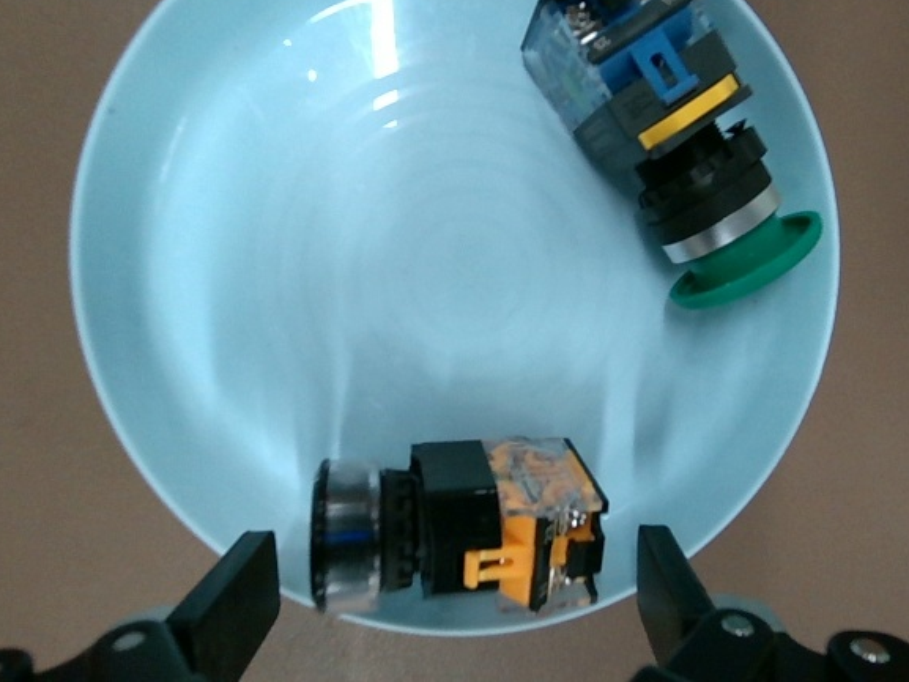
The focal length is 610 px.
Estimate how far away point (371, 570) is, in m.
0.133
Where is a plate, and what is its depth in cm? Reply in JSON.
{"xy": [348, 248], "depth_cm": 16.1}
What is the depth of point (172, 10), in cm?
13.5
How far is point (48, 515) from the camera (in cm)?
16.8
